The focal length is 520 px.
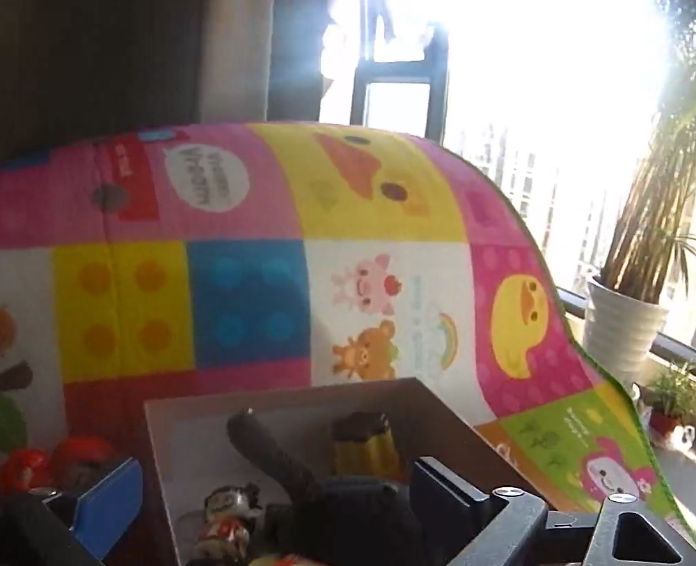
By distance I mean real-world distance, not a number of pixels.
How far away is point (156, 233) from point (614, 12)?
2.138m

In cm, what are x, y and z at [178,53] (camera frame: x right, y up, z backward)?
(-21.3, 31.1, -62.1)

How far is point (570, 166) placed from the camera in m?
2.041

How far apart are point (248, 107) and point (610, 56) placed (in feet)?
6.010

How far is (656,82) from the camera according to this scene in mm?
1506

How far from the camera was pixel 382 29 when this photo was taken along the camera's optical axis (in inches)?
92.56

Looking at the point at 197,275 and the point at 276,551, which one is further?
the point at 197,275

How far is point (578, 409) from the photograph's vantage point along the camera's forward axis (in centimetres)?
57.6

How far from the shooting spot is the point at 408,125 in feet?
9.444

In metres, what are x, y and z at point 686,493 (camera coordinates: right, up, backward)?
(1.081, -0.597, -1.268)

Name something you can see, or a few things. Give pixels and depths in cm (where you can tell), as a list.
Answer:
- colourful play mat (244, 311): 39.6 cm
- potted palm (620, 332): 154.4 cm
- black plush (342, 527): 23.0 cm
- open pink box (161, 436)

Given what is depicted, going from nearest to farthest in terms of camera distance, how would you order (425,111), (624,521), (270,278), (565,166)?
1. (624,521)
2. (270,278)
3. (565,166)
4. (425,111)

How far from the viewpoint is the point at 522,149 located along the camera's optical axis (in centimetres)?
230.2

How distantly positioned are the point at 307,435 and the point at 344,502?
11.2 cm

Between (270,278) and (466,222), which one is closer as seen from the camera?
(270,278)

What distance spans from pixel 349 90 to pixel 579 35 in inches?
65.59

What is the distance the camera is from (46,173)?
35.9 centimetres

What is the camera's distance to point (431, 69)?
2.616m
